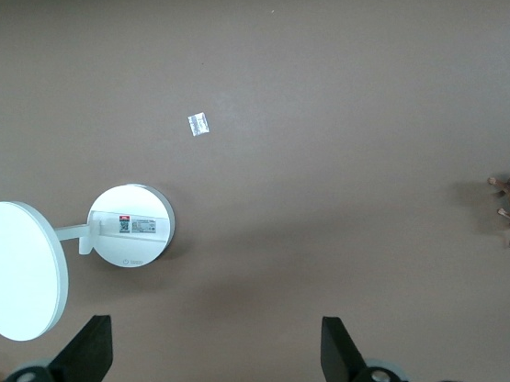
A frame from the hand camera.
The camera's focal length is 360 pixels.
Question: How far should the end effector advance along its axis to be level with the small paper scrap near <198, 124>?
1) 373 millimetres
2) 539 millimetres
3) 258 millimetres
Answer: 1

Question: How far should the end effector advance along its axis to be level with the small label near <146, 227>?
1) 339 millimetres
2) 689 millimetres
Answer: 1

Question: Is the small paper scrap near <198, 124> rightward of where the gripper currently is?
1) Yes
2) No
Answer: 2

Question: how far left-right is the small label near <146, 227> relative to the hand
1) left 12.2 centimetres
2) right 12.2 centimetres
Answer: 1

